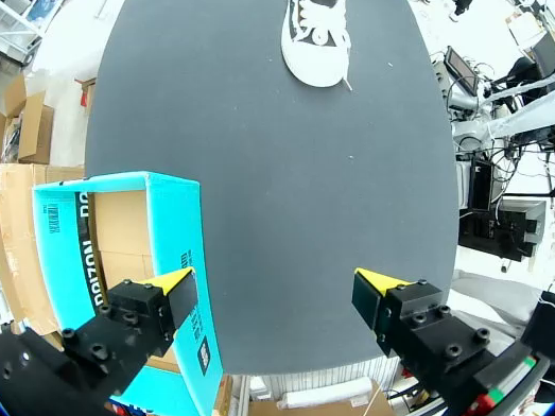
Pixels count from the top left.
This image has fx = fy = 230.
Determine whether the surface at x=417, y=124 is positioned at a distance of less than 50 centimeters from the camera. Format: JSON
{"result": true}

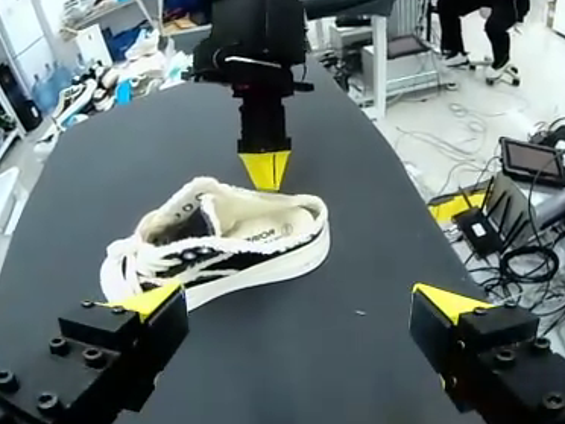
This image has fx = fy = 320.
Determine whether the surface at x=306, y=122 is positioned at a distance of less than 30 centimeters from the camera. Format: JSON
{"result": false}

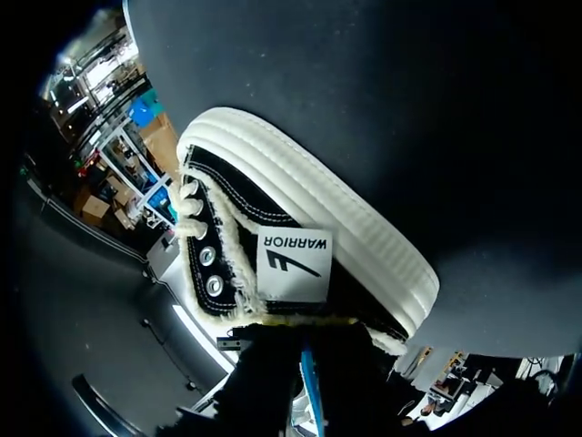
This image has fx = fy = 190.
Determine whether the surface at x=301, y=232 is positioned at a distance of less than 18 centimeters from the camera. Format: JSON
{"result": true}

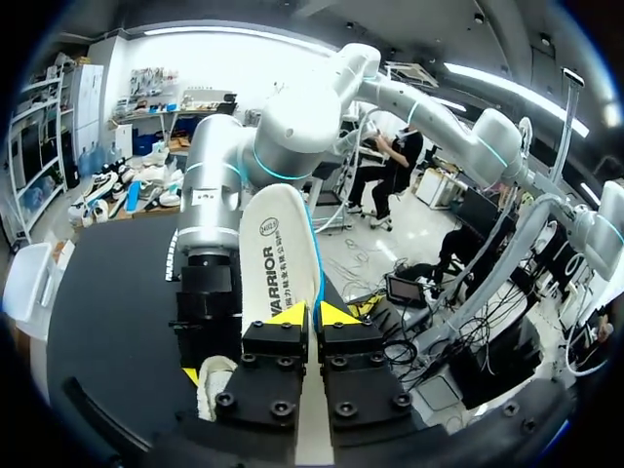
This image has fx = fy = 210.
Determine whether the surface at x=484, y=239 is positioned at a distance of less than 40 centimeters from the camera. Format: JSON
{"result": false}

